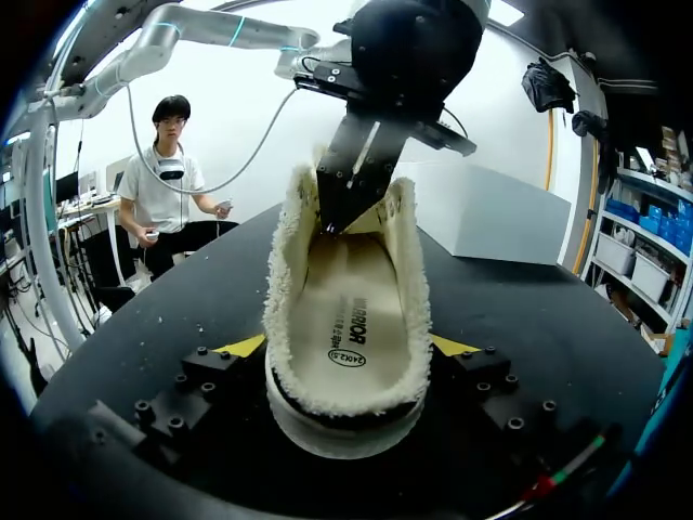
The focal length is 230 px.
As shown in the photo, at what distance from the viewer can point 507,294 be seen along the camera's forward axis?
0.715 feet

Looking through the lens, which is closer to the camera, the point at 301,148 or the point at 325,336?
the point at 325,336

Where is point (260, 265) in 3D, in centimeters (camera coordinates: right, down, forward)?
(-9.7, 0.9, 23.8)

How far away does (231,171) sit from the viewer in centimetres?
129.3

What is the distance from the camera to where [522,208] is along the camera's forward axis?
28.8 cm

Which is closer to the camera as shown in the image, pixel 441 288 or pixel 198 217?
pixel 441 288

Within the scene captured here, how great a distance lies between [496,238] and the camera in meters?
0.309

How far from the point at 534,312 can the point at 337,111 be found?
1364 millimetres

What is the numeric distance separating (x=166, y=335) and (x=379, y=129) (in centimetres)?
20.3

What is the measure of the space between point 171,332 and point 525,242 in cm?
48.8

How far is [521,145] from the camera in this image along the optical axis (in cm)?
108.7

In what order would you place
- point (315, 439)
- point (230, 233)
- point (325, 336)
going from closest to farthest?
point (315, 439), point (325, 336), point (230, 233)

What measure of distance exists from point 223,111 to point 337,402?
1677mm

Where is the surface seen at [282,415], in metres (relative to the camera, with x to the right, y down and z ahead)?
(-0.024, 0.058, 0.067)

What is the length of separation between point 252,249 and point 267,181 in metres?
1.217

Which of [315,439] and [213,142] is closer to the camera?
[315,439]

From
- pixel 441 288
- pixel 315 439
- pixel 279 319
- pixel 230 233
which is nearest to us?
pixel 315 439

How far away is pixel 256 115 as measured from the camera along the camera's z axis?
1143 millimetres

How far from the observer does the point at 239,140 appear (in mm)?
1207

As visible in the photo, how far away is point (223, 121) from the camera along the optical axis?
3.750ft

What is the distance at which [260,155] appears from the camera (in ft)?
4.137

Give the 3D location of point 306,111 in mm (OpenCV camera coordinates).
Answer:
(-247, -877, 1143)

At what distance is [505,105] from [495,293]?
5.273 ft
